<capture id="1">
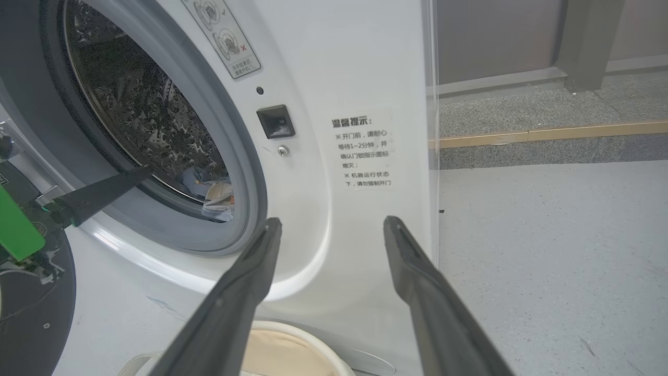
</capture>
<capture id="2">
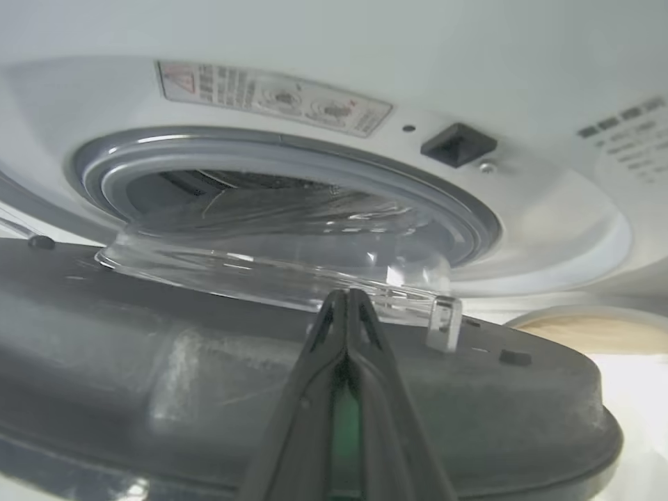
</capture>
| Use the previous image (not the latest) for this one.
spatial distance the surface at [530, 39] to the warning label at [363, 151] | 40.4 inches |
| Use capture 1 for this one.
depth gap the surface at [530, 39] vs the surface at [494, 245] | 8.4 inches |
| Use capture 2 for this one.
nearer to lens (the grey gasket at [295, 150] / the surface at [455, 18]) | the surface at [455, 18] |
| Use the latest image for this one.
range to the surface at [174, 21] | 3.4 inches |
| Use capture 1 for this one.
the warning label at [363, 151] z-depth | 5.9 inches |
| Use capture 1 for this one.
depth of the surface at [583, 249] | 20.9 inches |
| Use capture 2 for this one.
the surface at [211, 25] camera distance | 3.4 inches |
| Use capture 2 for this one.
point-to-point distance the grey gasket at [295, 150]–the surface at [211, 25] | 3.2 inches |
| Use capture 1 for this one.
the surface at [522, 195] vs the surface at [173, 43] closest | the surface at [173, 43] |
